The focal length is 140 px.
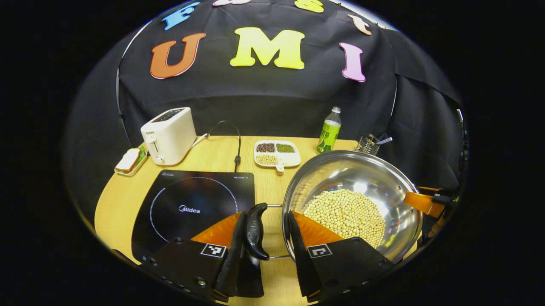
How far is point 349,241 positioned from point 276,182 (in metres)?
0.29

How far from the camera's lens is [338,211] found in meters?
0.20

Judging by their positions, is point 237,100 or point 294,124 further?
point 294,124

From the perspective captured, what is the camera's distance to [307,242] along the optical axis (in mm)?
76

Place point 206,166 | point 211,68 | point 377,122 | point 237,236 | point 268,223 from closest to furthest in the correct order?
point 237,236
point 268,223
point 206,166
point 211,68
point 377,122

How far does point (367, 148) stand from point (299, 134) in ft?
1.19

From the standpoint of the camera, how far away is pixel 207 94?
1.716ft

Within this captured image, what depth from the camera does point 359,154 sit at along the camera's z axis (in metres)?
0.23

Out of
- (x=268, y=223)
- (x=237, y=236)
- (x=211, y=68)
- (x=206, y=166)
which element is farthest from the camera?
(x=211, y=68)

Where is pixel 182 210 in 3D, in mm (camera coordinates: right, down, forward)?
(-165, 116, 196)

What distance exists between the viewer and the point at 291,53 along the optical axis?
45.3 cm

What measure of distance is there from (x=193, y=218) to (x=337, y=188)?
0.28m

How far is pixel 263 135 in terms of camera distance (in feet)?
2.24

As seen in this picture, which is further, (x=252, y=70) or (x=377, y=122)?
(x=377, y=122)

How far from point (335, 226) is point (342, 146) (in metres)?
0.46

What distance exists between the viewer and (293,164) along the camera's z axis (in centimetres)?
39.7

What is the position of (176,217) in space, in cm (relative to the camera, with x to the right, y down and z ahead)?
(-17.2, 12.8, 17.8)

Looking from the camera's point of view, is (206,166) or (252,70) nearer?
(206,166)

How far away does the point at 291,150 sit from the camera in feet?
1.53

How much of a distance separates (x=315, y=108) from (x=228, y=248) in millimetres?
684

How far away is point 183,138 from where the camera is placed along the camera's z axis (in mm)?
391

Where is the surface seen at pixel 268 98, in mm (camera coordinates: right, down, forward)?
(-12, -299, 579)

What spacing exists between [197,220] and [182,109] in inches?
17.88
